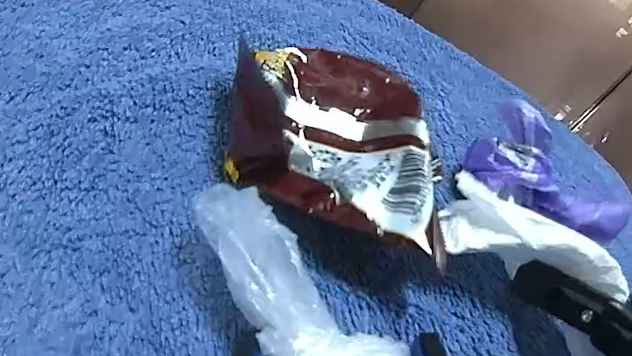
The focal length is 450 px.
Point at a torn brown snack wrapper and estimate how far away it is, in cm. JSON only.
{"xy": [331, 136], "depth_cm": 16.6}
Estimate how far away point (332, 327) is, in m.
0.12
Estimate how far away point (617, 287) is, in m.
0.17
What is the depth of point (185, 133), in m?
0.16
